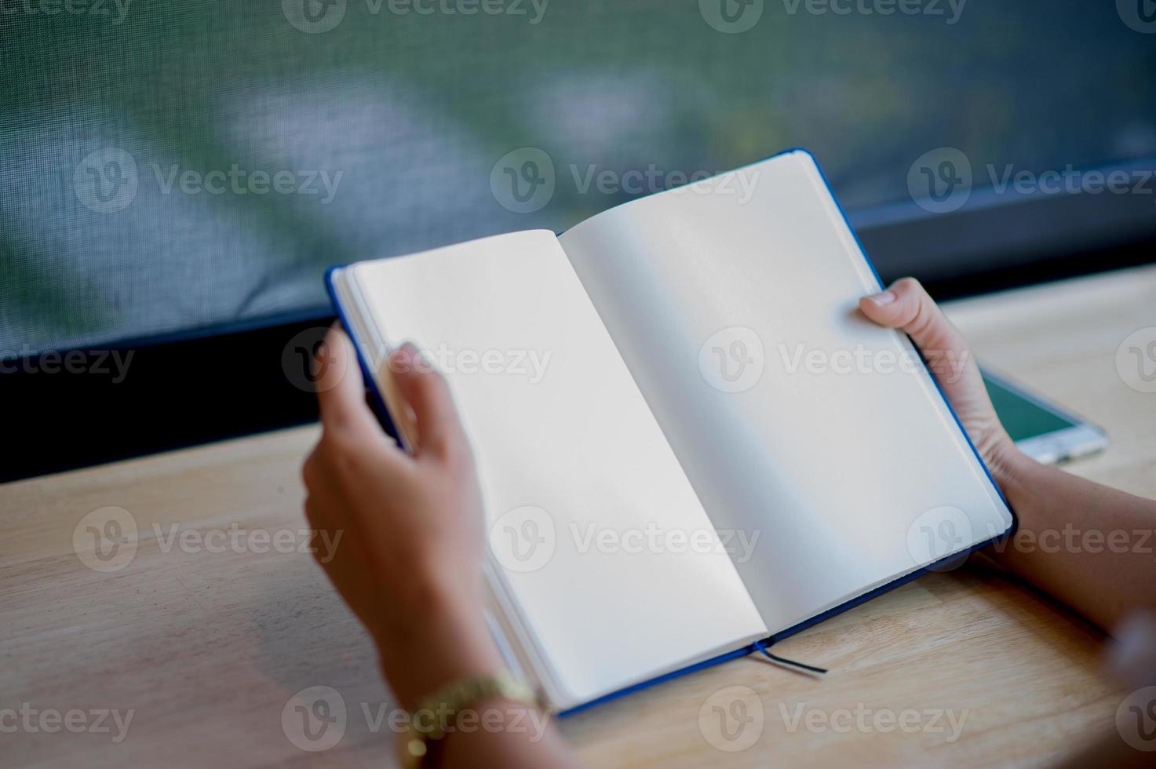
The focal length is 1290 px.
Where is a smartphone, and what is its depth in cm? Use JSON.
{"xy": [1041, 424], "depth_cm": 73.5}
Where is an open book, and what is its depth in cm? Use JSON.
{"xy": [681, 424], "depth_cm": 56.2}
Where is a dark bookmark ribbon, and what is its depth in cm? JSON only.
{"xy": [786, 661], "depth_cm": 55.7}
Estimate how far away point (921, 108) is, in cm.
92.6
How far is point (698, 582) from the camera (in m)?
0.53
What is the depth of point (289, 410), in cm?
76.1
